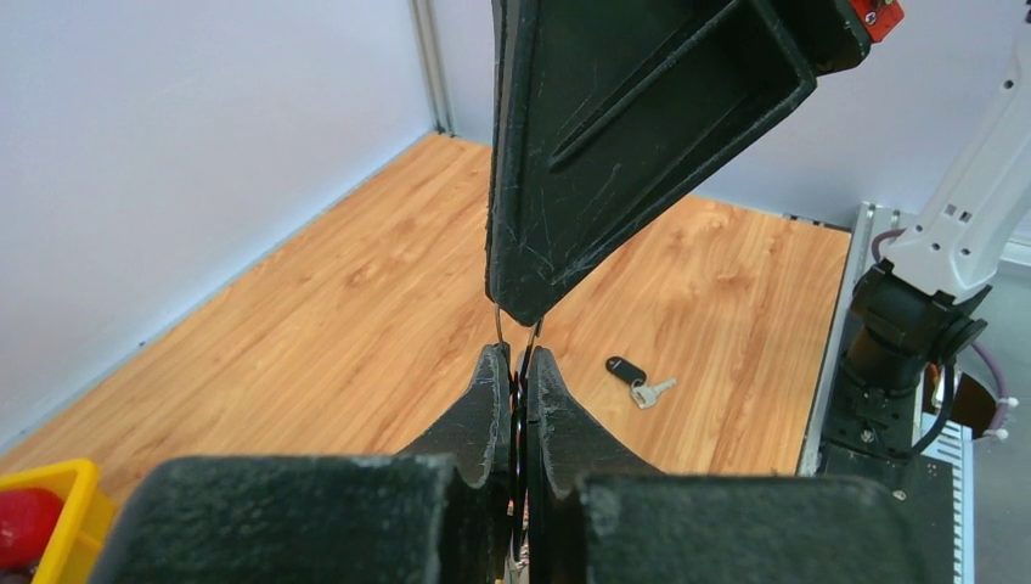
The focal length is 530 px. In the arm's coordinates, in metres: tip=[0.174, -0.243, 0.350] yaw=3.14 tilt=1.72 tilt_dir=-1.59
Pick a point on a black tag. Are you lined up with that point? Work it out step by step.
Black tag: pixel (620, 368)
Where the gripper would land if lowered straight down: (519, 359)
Offset right in the picture: about 0.072 m
Offset up in the picture: about 0.261 m
Picture right, in the arm's axes = (cos(yaw), sin(yaw)) = (cos(3.14), sin(3.14)) = (-1.000, 0.002)
Picture up, in the arm's axes = (-sin(yaw), cos(yaw)) = (-0.002, -1.000)
Move = offset right * picture right + offset up * picture up = 0.072 * (-1.000, 0.002) + 0.261 * (-0.002, -1.000) = (-0.073, -0.261) m
Goal = tip + move = (0.174, -0.243) + (-0.073, -0.261) = (0.101, -0.504) m
Length of the move = sqrt((-0.073)^2 + (-0.261)^2) = 0.271 m
Lined up (within 0.02 m)? 0.271 >= 0.02, so no
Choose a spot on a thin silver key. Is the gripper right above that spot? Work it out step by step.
Thin silver key: pixel (646, 394)
Where the gripper would land if lowered straight down: (519, 359)
Offset right in the picture: about 0.094 m
Offset up in the picture: about 0.228 m, after correcting for the viewing angle (in raw pixels, the point is below the landing spot)
Picture right, in the arm's axes = (cos(yaw), sin(yaw)) = (cos(3.14), sin(3.14)) = (-1.000, 0.002)
Picture up, in the arm's axes = (-sin(yaw), cos(yaw)) = (-0.002, -1.000)
Move = offset right * picture right + offset up * picture up = 0.094 * (-1.000, 0.002) + 0.228 * (-0.002, -1.000) = (-0.094, -0.228) m
Goal = tip + move = (0.174, -0.243) + (-0.094, -0.228) = (0.080, -0.471) m
Length of the move = sqrt((-0.094)^2 + (-0.228)^2) = 0.247 m
Lined up (within 0.02 m)? 0.247 >= 0.02, so no
